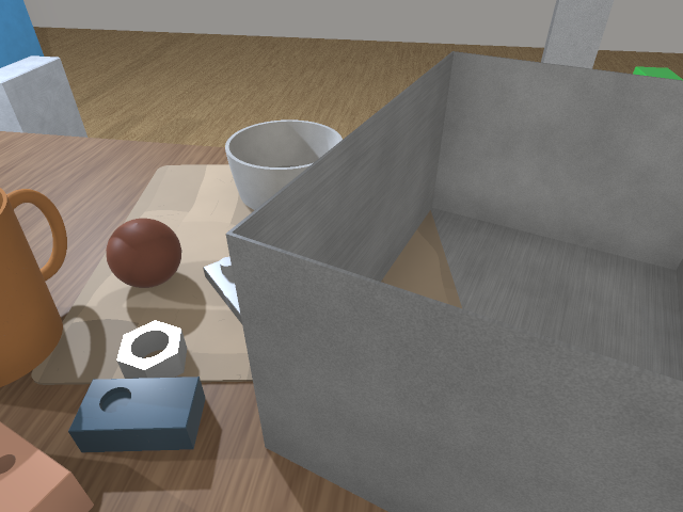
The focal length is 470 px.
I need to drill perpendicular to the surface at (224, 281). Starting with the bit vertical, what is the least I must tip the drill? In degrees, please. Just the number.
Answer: 2
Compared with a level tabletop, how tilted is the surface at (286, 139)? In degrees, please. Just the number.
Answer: 83
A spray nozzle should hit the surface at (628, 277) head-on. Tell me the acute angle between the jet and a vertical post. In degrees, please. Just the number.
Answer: 0
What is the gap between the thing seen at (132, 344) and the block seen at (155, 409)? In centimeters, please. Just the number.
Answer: 0.6
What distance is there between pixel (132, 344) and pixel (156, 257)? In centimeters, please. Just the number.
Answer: 7.2
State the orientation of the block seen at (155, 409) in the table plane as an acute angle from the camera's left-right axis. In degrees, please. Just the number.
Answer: 2
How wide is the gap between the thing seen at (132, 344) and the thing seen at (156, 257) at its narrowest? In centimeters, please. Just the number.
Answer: 4.5
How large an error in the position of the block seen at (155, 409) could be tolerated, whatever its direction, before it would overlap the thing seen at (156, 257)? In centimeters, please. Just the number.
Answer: 9.1
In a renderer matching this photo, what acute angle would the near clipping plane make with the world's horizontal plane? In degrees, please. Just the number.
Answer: 52
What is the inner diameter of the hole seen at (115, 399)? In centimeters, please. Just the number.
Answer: 1.8
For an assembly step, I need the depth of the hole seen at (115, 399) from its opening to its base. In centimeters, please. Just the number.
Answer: 0.5
